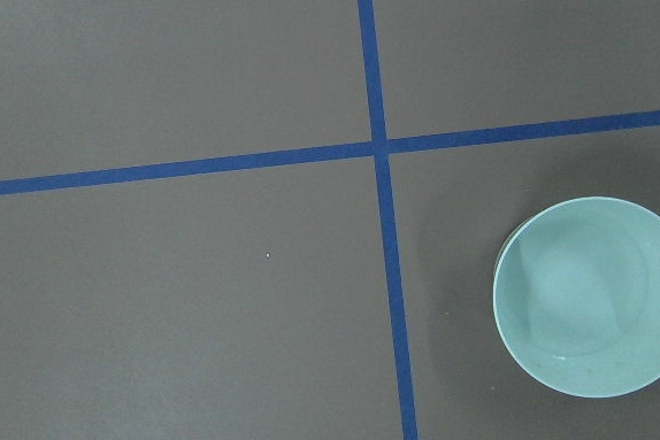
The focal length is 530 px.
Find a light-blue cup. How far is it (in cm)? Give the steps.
Position in the image: (590, 285)
Edges: (589, 198), (589, 396)
Size in the image = 396 - 198 = 198 px
Actual size ~ 12.4 cm
Depth = focal length * actual size / size in the image = 530 * 12.4 / 198 = 33.2 cm
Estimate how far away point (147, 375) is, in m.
0.385
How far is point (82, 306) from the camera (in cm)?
38.6
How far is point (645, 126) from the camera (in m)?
0.355
